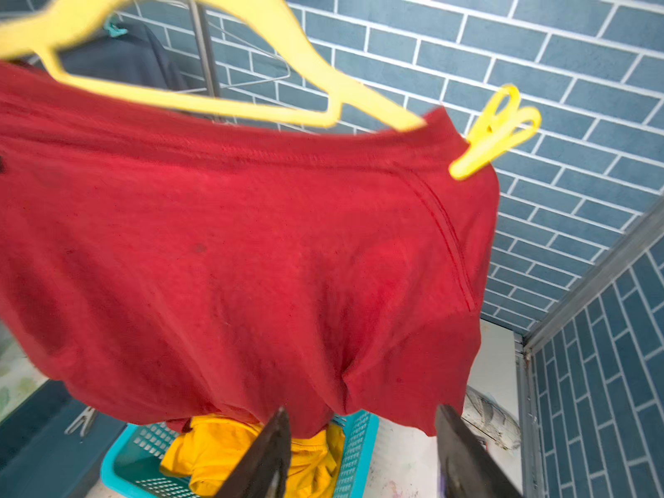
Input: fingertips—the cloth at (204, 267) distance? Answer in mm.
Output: That's about 165 mm.
